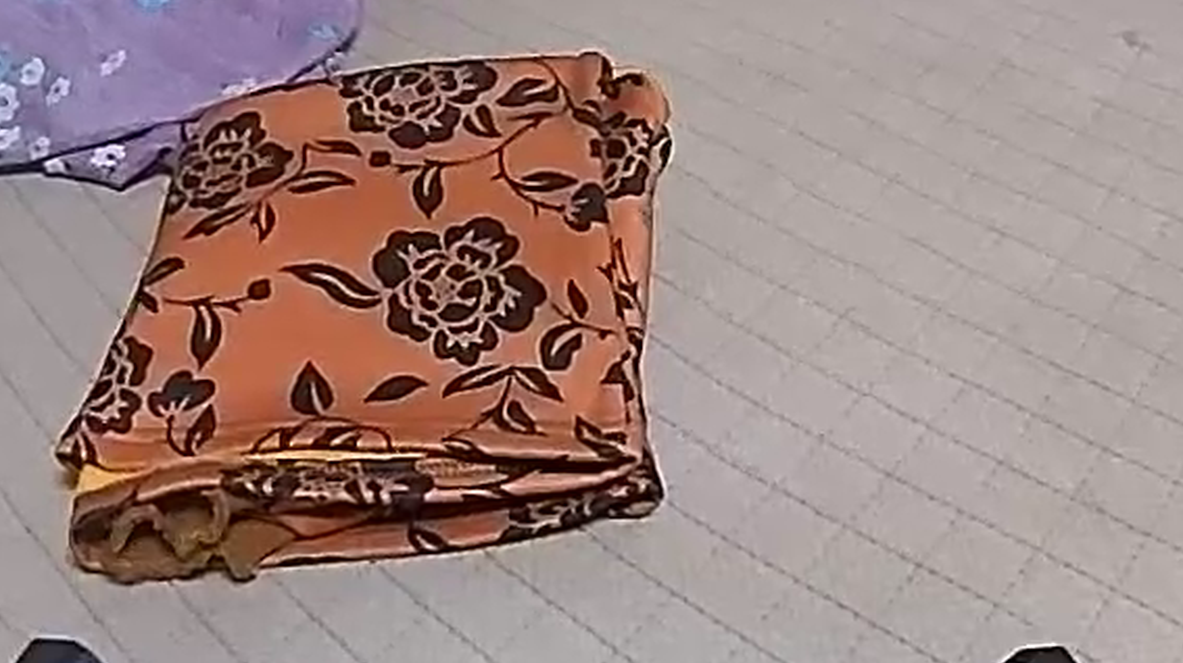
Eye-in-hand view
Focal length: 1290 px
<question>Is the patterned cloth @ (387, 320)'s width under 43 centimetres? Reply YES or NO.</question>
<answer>YES</answer>
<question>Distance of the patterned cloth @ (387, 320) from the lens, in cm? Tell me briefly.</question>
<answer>Around 53.2 centimetres.</answer>
